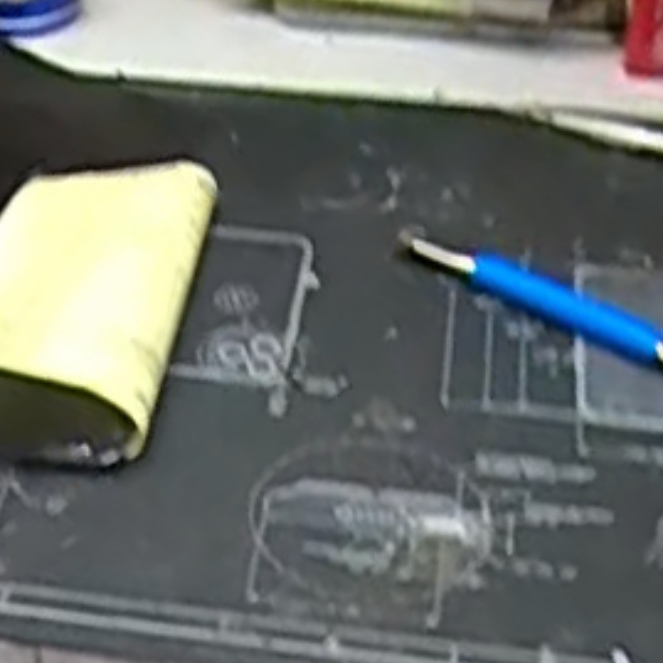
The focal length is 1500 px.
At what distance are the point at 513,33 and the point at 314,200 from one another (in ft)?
0.580

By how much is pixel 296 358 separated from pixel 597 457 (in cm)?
10.6

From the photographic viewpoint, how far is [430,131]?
0.667m

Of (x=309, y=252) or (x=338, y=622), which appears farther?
(x=309, y=252)

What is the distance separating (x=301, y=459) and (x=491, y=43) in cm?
31.3

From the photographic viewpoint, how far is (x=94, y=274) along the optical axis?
49.3cm

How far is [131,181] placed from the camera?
0.577 m

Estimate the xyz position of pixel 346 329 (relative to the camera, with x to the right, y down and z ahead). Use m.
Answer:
(0.005, -0.001, 0.538)

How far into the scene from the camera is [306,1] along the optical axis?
72.4 centimetres

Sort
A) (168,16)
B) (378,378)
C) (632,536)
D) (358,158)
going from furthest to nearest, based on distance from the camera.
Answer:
1. (168,16)
2. (358,158)
3. (378,378)
4. (632,536)

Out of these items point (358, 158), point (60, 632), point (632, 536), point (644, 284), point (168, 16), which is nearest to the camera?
point (60, 632)

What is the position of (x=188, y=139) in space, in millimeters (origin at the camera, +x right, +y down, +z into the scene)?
(-61, -82, 638)

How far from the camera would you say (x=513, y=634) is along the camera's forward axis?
0.429 meters

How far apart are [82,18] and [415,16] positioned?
160 millimetres

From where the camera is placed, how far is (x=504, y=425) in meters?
0.497

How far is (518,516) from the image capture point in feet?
1.530

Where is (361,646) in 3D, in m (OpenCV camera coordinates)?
(0.008, 0.088, 0.421)

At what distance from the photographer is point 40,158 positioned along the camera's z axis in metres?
0.586

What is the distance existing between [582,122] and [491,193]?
0.063 metres

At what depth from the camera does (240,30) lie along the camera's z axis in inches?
28.44

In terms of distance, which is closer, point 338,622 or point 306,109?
point 338,622

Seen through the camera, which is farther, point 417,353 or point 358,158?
point 358,158

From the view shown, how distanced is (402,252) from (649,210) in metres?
0.105
